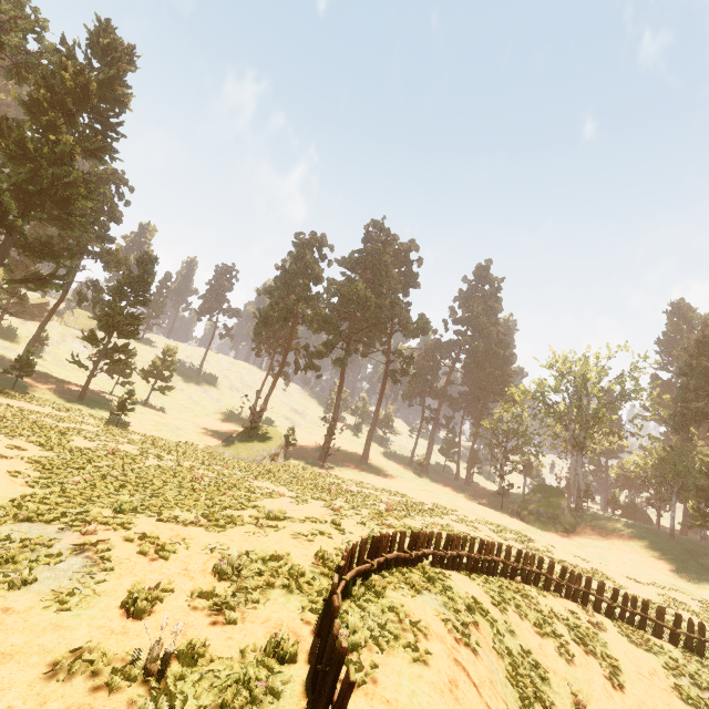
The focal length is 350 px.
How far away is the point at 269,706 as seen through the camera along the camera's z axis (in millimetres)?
5027

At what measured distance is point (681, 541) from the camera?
127 feet

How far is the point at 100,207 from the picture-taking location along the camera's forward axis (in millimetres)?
38469

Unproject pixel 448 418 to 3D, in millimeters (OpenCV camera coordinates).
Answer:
(18270, 12432, 69188)

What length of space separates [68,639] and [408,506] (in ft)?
92.8

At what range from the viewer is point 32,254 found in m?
30.2

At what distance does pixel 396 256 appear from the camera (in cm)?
5922

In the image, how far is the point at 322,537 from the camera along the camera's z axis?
11070mm

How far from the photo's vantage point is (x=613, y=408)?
4838 centimetres

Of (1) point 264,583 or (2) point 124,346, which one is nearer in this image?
(1) point 264,583

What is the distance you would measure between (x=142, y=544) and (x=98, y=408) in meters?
32.4

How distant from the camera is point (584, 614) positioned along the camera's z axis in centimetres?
1498

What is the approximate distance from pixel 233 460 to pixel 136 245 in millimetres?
66166

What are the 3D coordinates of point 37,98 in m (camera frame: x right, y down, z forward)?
(-24.55, -19.84, 27.42)

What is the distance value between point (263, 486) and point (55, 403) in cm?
2105

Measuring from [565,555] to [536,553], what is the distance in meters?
4.21

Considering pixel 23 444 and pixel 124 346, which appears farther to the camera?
pixel 124 346

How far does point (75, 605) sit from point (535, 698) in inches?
448

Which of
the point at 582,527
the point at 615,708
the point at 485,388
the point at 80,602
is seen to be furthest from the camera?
the point at 485,388

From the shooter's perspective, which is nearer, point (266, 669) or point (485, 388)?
point (266, 669)

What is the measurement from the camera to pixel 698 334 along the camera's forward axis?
1622 inches

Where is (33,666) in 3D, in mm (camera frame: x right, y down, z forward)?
(-4601, 4474, 5086)

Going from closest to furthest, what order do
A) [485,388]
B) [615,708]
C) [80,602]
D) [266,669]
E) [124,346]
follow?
1. [266,669]
2. [80,602]
3. [615,708]
4. [124,346]
5. [485,388]
